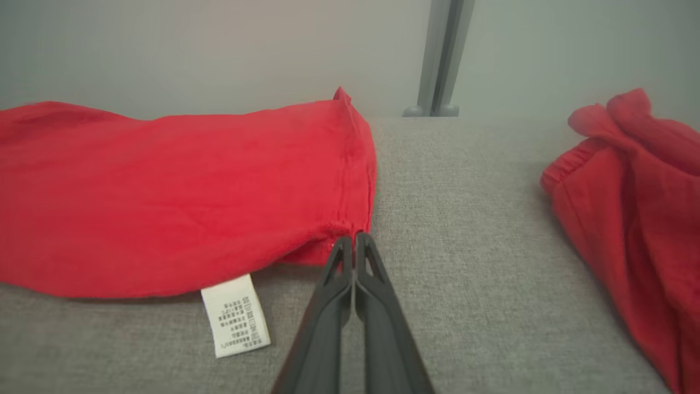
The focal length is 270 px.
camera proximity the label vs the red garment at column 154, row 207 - The label
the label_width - 2.5 centimeters
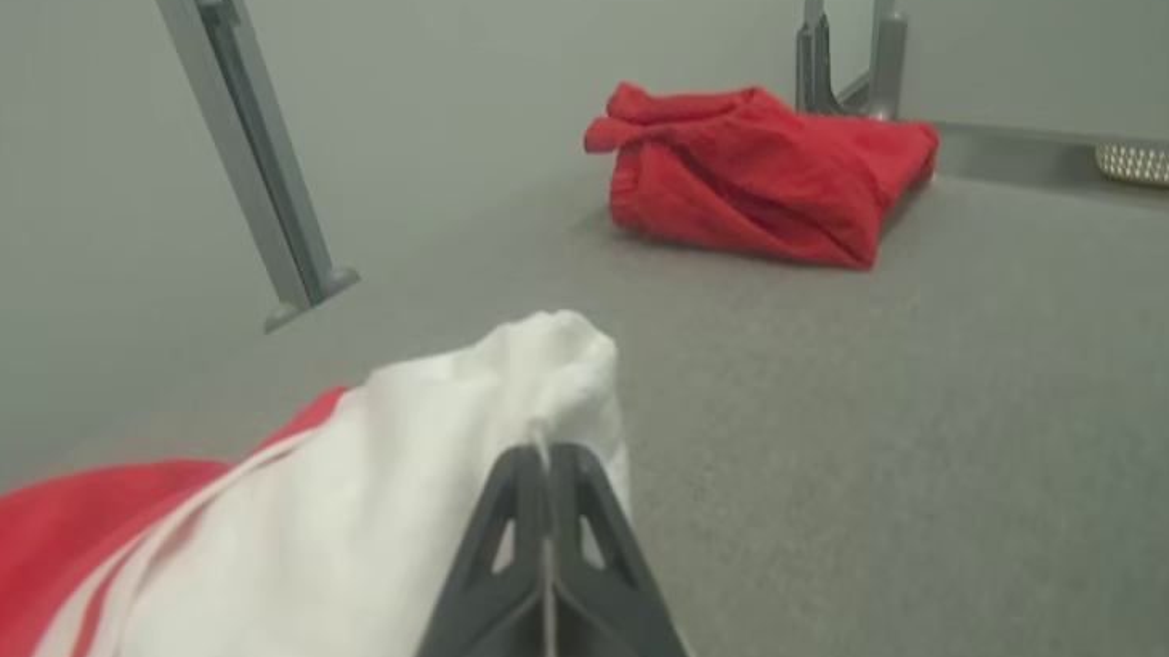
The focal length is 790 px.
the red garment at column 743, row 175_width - 6.9 centimeters
